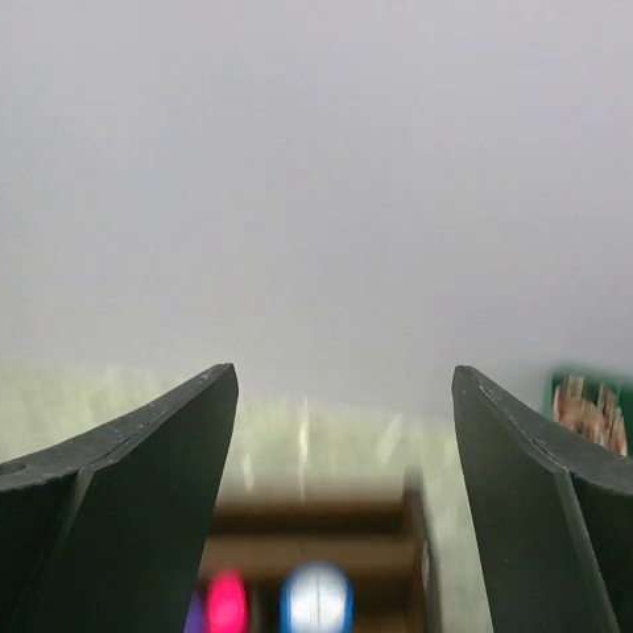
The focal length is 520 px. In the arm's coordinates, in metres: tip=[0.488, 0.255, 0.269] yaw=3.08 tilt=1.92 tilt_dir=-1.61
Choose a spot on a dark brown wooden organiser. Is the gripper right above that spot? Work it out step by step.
Dark brown wooden organiser: pixel (359, 530)
Where the gripper would land: (330, 584)
Offset right in the image ≈ 0.013 m
Offset up in the image ≈ 0.056 m
Image right, in the arm's axes = (cos(yaw), sin(yaw)) = (cos(3.08), sin(3.08)) = (-0.998, 0.062)
Image up, in the arm's axes = (-sin(yaw), cos(yaw)) = (-0.062, -0.998)
Move = offset right * image right + offset up * image up = 0.013 * (-0.998, 0.062) + 0.056 * (-0.062, -0.998) = (-0.016, -0.055) m
Target = tip + move = (0.488, 0.255) + (-0.016, -0.055) = (0.472, 0.200) m
Distance to move = sqrt((-0.016)^2 + (-0.055)^2) = 0.057 m
Lined up (within 0.02 m)? 0.057 >= 0.02, so no
